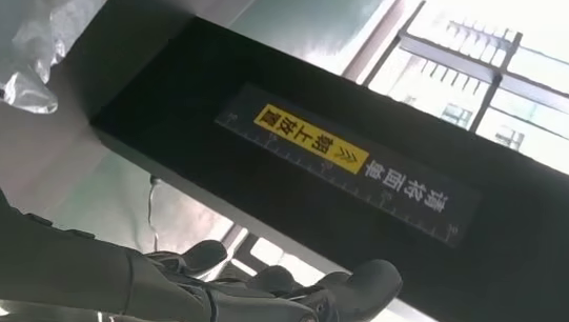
From the camera's viewpoint, the closer of the point at [107, 208] and the point at [166, 89] is the point at [166, 89].
The range from the camera to the point at [73, 128] is 15.1 inches.
The camera sees the point at [204, 97] at a depth of 16.2 inches.
In this image, the depth of the point at [347, 257] is roughly 12.6 inches.
Seen from the camera, the point at [100, 135] lies at a depth of 15.9 inches.
The picture puts the point at [9, 119] at a depth of 12.5 inches.
